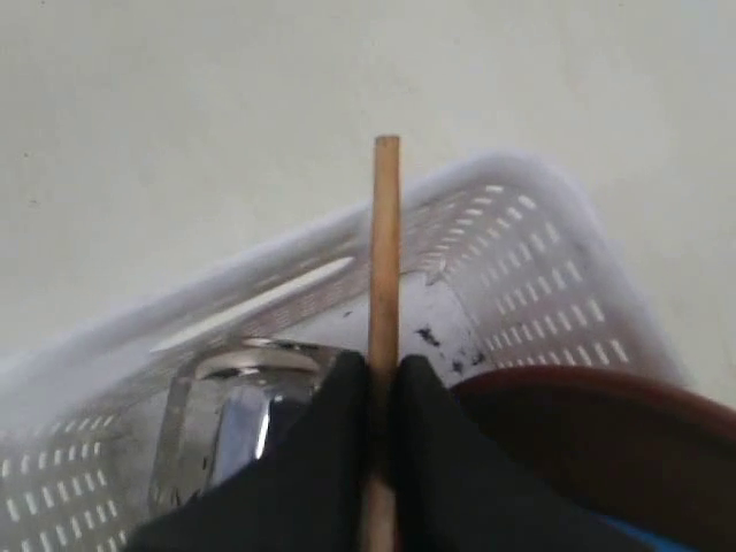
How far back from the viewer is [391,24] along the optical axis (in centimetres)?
22.6

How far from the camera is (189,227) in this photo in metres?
0.201

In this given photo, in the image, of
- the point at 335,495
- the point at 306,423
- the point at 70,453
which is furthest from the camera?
the point at 70,453

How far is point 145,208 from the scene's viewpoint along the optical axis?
0.660ft

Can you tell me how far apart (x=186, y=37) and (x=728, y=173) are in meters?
0.218

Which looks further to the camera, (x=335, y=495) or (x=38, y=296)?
(x=38, y=296)

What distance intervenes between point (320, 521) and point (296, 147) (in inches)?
6.63

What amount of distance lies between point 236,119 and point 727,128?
19.6 centimetres

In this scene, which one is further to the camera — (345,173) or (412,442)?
(345,173)

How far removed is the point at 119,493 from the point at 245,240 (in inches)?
3.58

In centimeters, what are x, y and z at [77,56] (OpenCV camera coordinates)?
(-10.6, -7.2, 21.0)

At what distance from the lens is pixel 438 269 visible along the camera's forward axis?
206 mm

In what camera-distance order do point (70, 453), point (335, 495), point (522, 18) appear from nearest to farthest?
point (335, 495)
point (70, 453)
point (522, 18)

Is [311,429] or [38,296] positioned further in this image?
[38,296]

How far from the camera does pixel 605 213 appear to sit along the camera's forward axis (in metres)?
0.219

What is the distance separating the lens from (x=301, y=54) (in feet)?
0.719

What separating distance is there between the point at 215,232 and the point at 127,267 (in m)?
0.032

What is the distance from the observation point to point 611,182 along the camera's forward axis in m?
0.222

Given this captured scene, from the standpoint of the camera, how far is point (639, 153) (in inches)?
8.89

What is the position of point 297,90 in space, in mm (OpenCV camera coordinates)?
(-27, -62, 216)

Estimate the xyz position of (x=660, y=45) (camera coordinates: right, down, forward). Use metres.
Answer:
(0.121, -0.086, 0.236)

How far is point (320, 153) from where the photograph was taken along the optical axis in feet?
0.695

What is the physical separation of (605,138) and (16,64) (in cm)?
22.3
